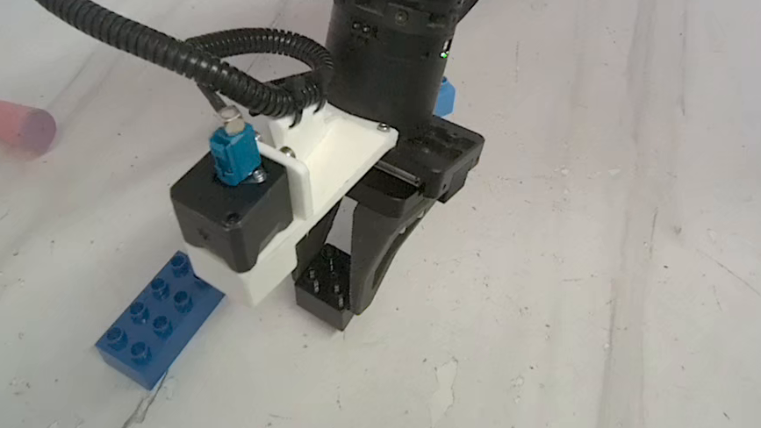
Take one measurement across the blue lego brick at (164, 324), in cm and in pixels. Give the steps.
Real span ≈ 3.5 cm
Edges: (135, 299), (186, 344)
Span in pixels = √((186 − 135)² + (344 − 299)²) = 68 px
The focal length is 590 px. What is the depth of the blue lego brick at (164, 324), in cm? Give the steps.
Depth = focal length × real span / span in pixels = 590 × 3.5 / 68 = 30.4 cm
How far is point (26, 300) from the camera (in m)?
0.341
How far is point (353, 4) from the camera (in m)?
0.245
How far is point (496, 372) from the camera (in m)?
0.325
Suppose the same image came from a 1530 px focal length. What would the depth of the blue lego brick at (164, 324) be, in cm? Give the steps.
Depth = focal length × real span / span in pixels = 1530 × 3.5 / 68 = 78.8 cm
